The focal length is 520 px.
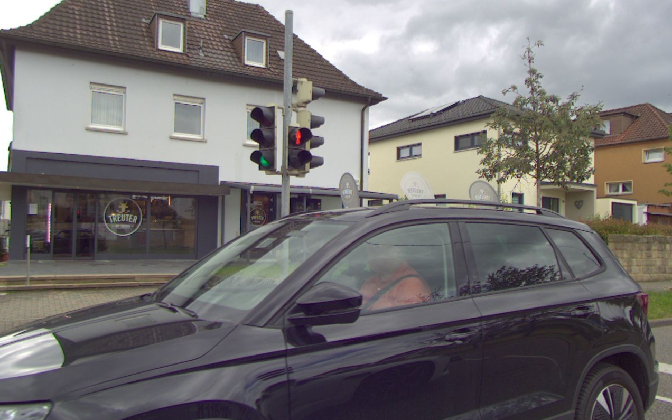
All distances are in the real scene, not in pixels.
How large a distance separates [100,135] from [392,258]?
15.4 meters

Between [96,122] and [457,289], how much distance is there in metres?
16.0

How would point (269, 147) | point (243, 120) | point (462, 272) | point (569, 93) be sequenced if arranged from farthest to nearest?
point (243, 120) → point (569, 93) → point (269, 147) → point (462, 272)

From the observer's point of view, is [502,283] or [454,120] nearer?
[502,283]

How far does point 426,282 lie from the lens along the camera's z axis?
283cm

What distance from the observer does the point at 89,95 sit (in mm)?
16211

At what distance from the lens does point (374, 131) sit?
31428 millimetres

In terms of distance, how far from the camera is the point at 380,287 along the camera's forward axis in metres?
2.86

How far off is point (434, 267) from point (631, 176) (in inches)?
1416

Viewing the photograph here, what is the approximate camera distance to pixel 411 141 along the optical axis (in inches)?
1169

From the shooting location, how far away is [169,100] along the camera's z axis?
1717cm

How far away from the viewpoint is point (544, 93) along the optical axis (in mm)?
9724

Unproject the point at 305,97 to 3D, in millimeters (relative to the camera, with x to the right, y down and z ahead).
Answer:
(-420, -1453, 7012)

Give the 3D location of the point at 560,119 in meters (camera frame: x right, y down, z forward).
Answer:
(4.20, -1.63, 10.23)

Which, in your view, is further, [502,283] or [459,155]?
[459,155]

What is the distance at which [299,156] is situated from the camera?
22.1 ft

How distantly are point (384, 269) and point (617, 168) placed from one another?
3633cm

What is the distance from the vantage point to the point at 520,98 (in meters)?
11.0

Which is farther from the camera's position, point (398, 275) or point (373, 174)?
point (373, 174)

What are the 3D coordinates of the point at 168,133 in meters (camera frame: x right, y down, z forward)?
(-5.66, -2.46, 17.14)

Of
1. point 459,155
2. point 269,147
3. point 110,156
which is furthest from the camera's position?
point 459,155

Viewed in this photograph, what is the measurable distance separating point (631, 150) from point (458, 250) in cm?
3628

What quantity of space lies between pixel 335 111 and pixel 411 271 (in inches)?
717
